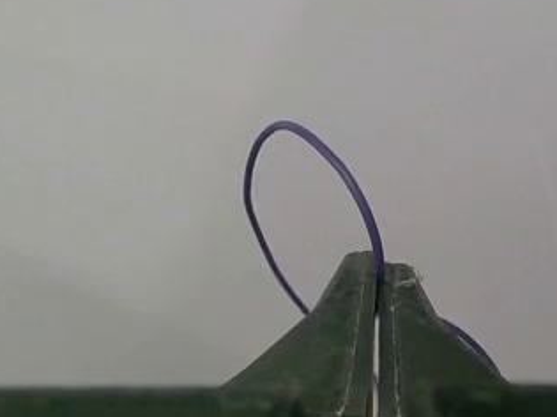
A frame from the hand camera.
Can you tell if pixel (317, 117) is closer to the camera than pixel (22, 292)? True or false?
true
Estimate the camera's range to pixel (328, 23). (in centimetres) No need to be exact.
Pixel (328, 23) sits about 39 cm away.
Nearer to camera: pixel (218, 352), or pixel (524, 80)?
Pixel (524, 80) is nearer.
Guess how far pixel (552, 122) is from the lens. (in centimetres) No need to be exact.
Estimated at 37 cm.
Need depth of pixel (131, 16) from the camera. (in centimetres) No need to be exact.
The depth is 44 cm.
